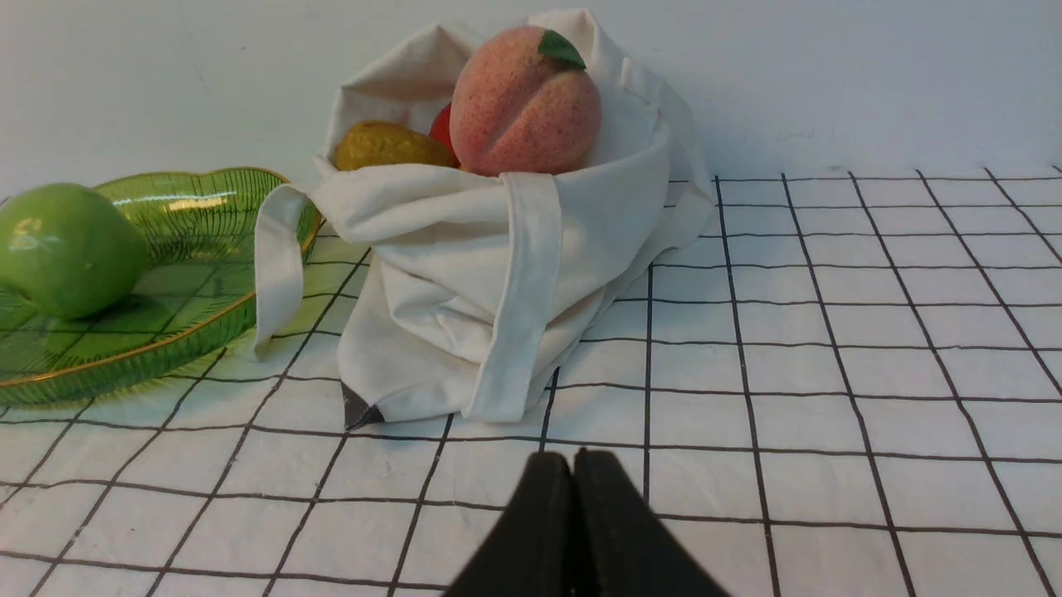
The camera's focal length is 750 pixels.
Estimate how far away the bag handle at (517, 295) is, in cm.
36.5
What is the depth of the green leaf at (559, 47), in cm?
44.6
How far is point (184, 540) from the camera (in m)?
0.317
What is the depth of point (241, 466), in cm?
35.3
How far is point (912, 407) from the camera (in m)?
0.368
